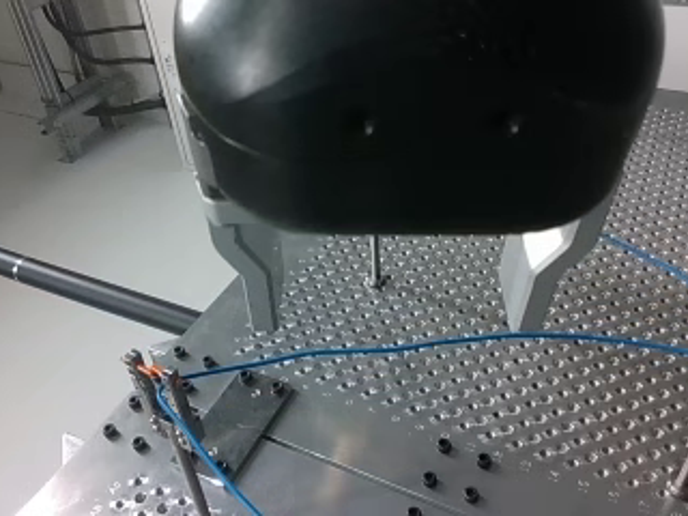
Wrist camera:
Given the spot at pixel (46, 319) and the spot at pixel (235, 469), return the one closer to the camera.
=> spot at pixel (235, 469)
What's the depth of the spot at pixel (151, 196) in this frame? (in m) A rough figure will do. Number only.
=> 2.1
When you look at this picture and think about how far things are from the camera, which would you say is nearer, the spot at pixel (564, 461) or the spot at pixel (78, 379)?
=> spot at pixel (564, 461)
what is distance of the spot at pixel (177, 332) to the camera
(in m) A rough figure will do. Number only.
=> 0.7
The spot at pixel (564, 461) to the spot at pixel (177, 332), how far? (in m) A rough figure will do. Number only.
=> 0.4
